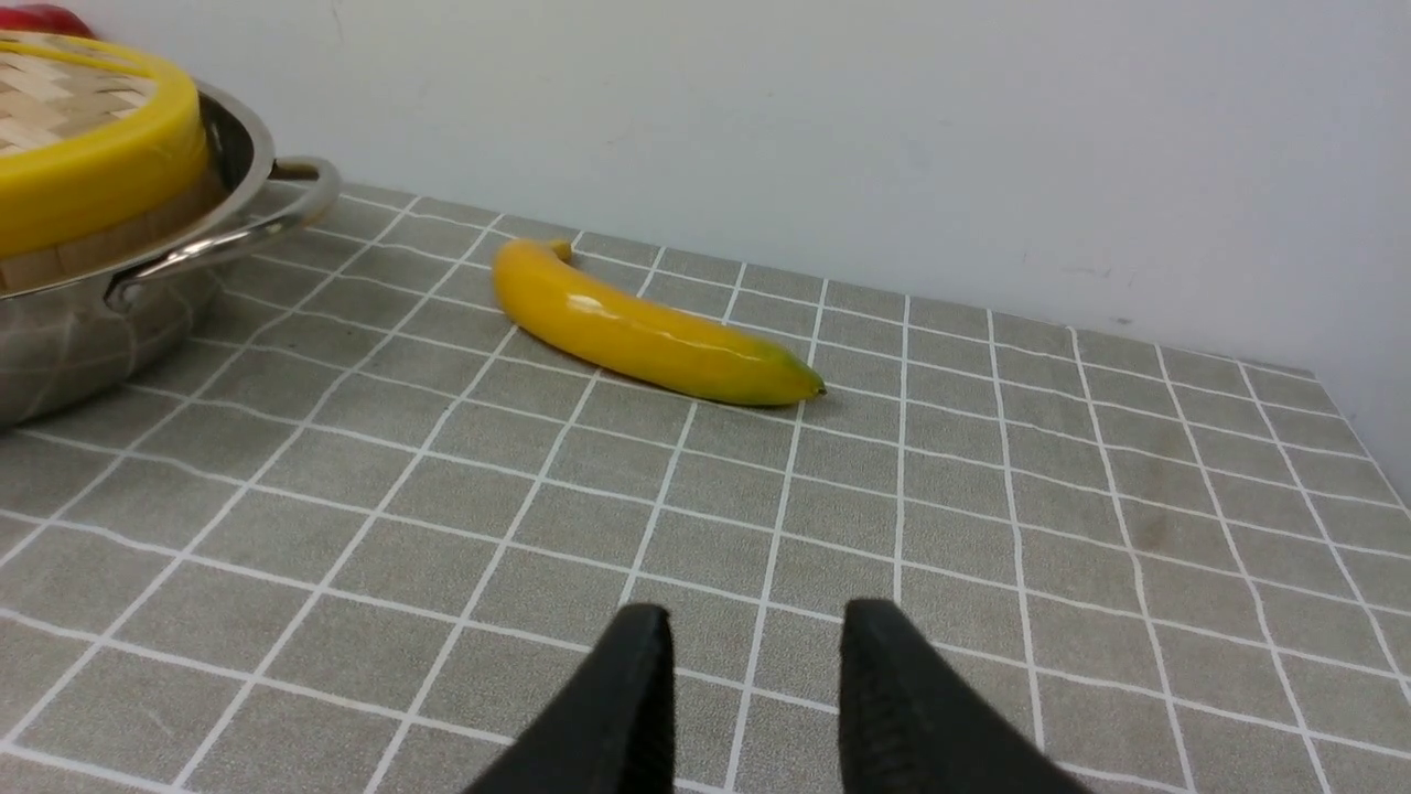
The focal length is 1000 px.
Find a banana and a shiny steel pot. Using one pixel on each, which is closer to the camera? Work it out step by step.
Banana: at (644, 340), depth ≈ 46.5 cm
Shiny steel pot: at (90, 326), depth ≈ 36.7 cm
Comparison: 36.7 < 46.5
Closer to the camera: shiny steel pot
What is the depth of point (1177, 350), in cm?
59.3
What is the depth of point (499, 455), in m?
0.420
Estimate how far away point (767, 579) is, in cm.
37.8
